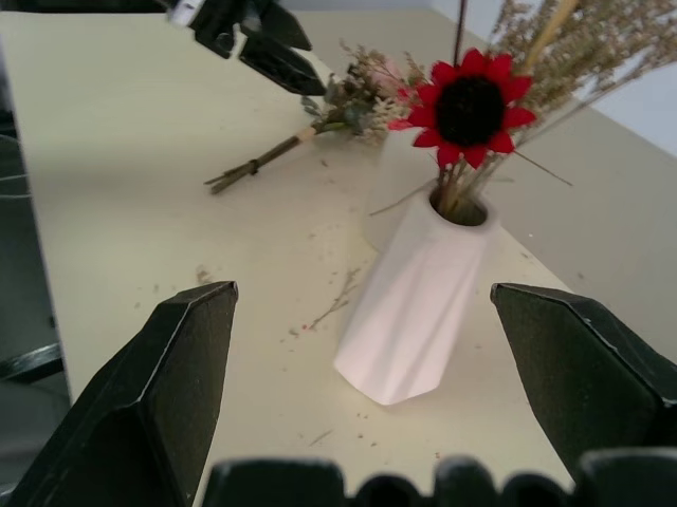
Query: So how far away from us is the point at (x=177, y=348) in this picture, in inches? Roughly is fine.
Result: 3 inches
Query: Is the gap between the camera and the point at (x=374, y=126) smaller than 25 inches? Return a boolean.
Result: true
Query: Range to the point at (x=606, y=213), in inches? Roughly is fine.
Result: 19 inches
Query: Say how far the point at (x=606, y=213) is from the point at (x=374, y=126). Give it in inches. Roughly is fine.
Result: 11 inches
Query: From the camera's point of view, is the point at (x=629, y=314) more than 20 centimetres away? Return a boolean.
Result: true
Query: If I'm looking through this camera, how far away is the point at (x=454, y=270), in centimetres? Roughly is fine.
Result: 21 centimetres
